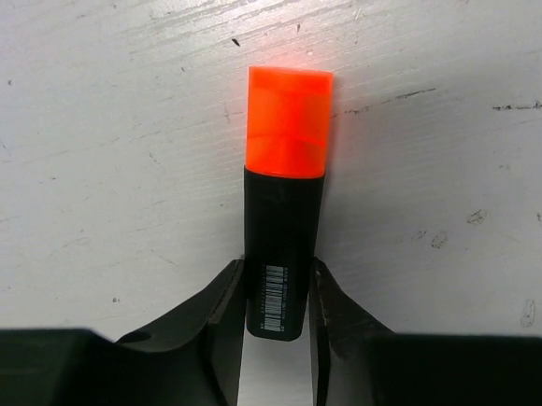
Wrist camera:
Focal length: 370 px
Query: What's the minimum gripper opening that fits around the orange-capped highlighter?
Result: 1.0 inches
Query: Between the orange-capped highlighter and the barcode label, what's closest to the camera?
Result: the orange-capped highlighter
